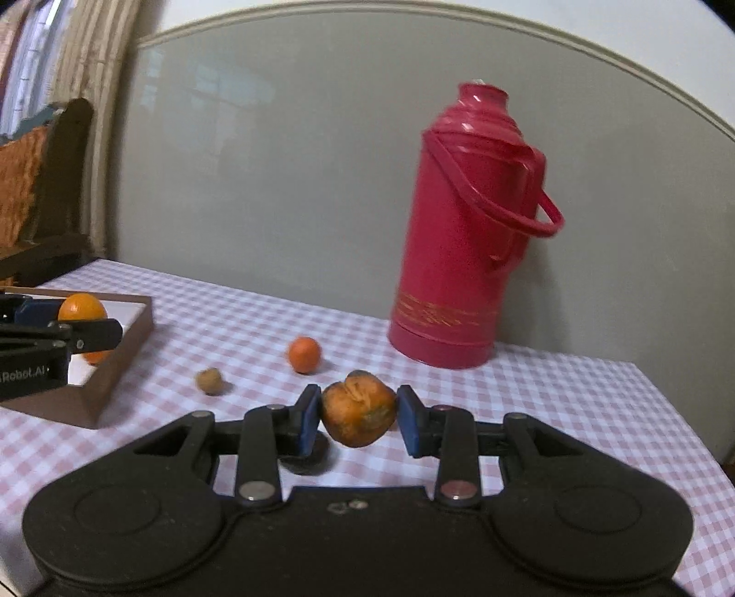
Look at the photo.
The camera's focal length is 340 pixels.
Of the wrinkled brownish-orange fruit seen at <358, 407> and the small orange fruit seen at <304, 351>, which object has the smaller physical size? -> wrinkled brownish-orange fruit
left or right: which way does the small orange fruit seen at <304, 351> go to reach the red container seen at <478, 195>? -> right
Compared to the red container seen at <478, 195>, is the wrinkled brownish-orange fruit seen at <358, 407> more to the left or to the right in this photo? -> left
Toward the wrinkled brownish-orange fruit seen at <358, 407> in the image: is the red container seen at <478, 195> moved up or down? -> down
